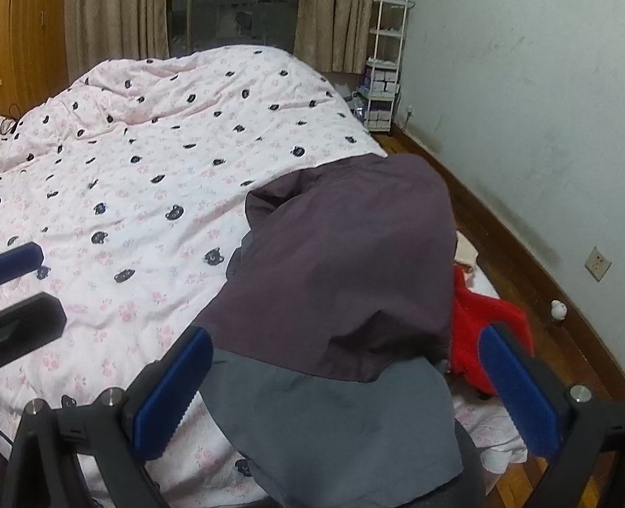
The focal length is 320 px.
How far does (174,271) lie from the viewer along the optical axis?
41.3 cm

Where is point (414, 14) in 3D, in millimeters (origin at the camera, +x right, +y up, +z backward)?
(609, 1516, -1546)

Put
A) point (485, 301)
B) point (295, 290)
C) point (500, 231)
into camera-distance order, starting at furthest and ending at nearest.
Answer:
1. point (500, 231)
2. point (485, 301)
3. point (295, 290)

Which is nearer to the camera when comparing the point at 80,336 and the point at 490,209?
the point at 80,336

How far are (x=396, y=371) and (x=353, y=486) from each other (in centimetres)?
12.6

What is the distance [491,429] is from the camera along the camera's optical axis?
0.288 meters

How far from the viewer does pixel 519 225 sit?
114.6 cm

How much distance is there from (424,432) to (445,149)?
1670 millimetres

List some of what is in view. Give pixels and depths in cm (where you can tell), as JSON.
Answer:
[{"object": "wooden floor", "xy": [508, 274], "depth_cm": 117.5}, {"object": "white shelf rack", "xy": [386, 59], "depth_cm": 187.4}, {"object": "wooden wardrobe", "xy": [19, 17]}, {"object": "red garment", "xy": [469, 326], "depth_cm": 32.2}]

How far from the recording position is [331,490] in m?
0.194

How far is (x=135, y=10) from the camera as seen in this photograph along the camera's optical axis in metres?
1.417

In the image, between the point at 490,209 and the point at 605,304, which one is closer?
the point at 605,304

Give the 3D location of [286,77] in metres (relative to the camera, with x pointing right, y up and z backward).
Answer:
(-0.094, 0.553, -0.906)

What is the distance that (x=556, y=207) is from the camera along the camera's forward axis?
930mm

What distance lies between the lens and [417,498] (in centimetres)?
18.3

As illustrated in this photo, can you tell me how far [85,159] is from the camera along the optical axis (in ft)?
2.262

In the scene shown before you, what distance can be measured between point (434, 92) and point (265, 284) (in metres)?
1.727

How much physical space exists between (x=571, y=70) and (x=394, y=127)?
1.462 m
